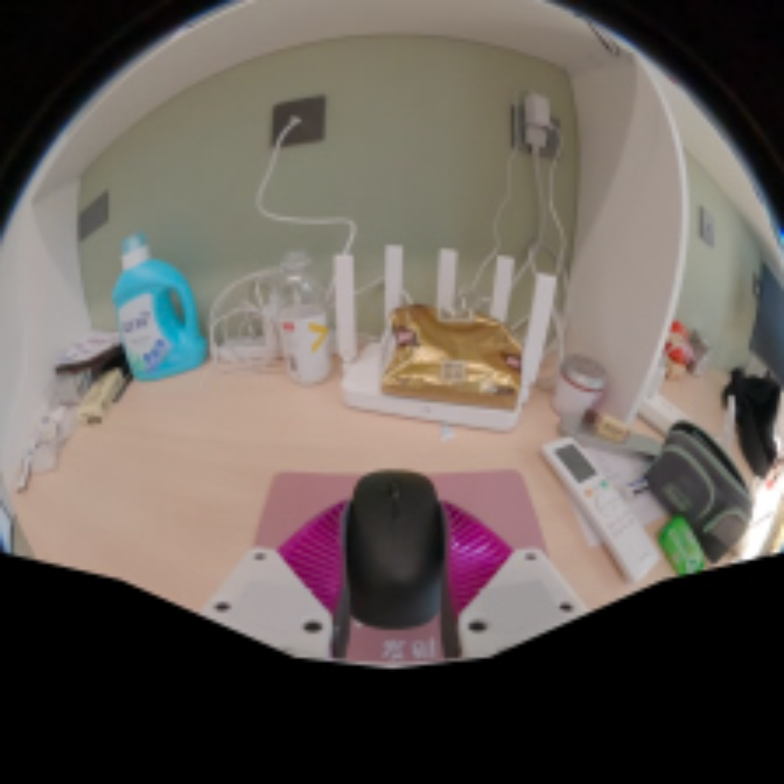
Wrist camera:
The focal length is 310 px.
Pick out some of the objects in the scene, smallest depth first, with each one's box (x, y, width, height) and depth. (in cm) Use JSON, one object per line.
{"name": "white remote control", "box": [542, 438, 120, 143], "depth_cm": 22.3}
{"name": "pink mouse pad", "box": [256, 472, 290, 193], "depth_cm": 27.4}
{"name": "gold foil snack bag", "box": [382, 304, 140, 106], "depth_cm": 32.8}
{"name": "clear plastic bottle", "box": [276, 252, 56, 133], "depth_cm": 37.4}
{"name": "white wifi router", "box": [336, 245, 220, 185], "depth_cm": 39.9}
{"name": "blue detergent bottle", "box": [112, 234, 94, 148], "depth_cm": 41.0}

